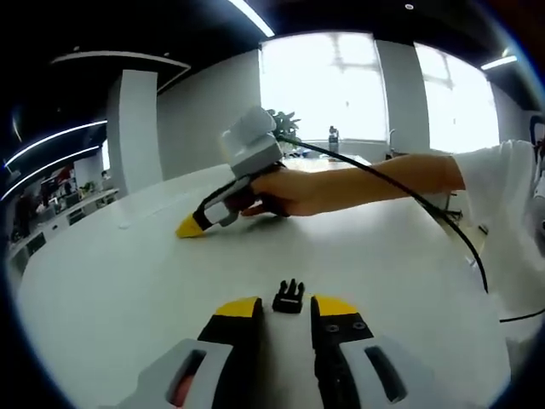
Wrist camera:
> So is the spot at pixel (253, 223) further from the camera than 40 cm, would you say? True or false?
false
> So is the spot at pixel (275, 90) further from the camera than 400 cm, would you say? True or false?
false
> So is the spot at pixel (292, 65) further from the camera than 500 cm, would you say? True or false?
false
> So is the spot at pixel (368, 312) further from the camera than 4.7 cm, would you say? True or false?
true
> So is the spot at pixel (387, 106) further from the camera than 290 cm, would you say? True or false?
false
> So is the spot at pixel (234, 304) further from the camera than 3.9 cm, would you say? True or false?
true
